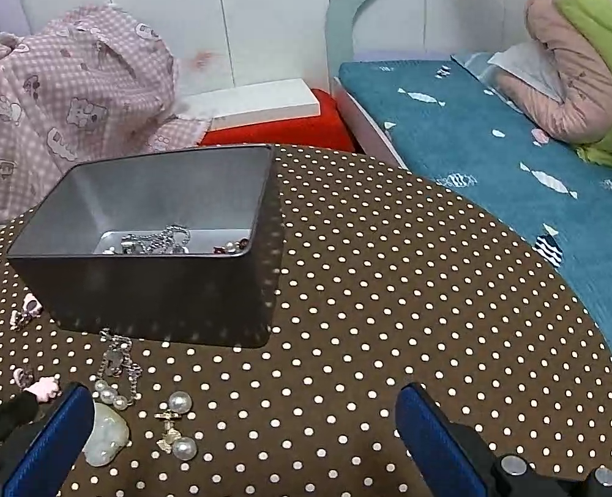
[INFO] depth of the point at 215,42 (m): 1.2
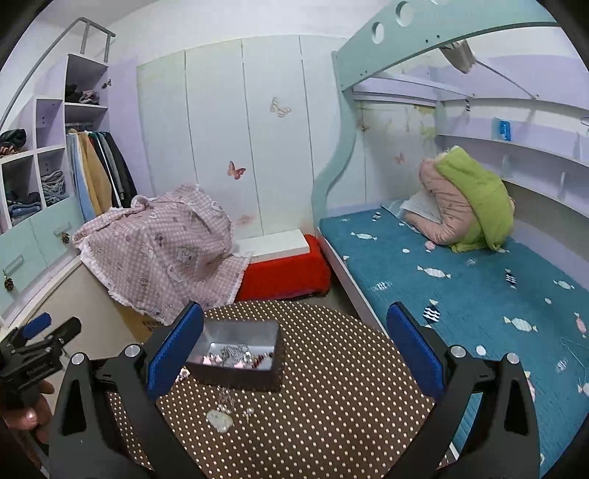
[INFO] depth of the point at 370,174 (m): 1.6
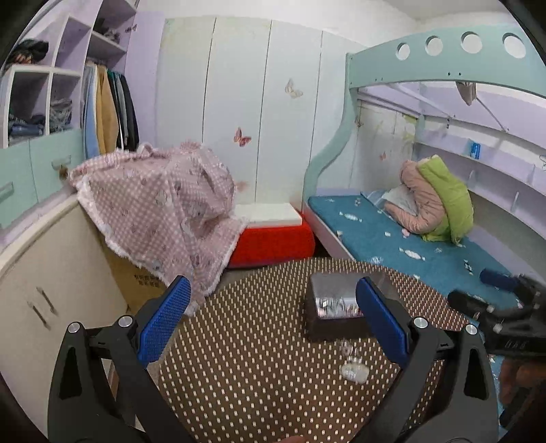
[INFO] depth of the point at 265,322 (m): 0.3
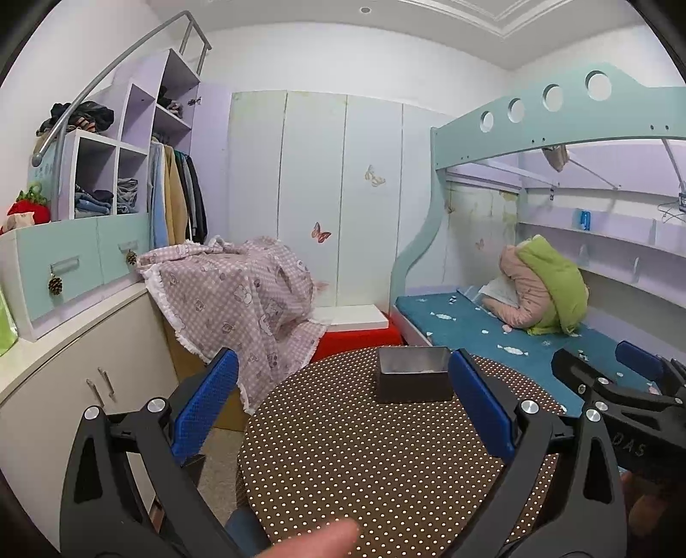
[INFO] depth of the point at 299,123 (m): 1.5
